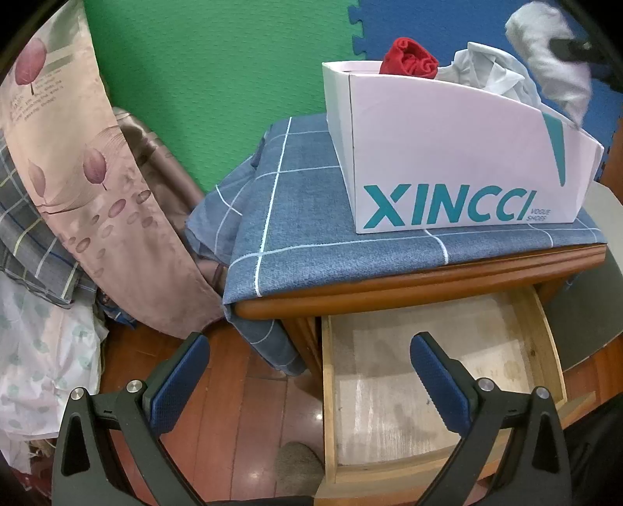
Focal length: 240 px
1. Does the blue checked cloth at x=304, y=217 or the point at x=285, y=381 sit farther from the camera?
the point at x=285, y=381
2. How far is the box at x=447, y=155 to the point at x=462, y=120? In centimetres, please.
about 2.6 cm
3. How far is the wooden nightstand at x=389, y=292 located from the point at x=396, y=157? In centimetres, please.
about 8.8 cm
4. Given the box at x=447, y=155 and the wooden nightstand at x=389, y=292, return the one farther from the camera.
the wooden nightstand
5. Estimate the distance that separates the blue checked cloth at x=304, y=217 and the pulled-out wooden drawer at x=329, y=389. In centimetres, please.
about 19.1 cm
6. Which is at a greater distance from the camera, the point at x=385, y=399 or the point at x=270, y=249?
the point at x=385, y=399
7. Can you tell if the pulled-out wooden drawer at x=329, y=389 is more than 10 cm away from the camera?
yes
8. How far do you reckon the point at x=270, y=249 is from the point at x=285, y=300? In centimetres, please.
about 4.0 cm
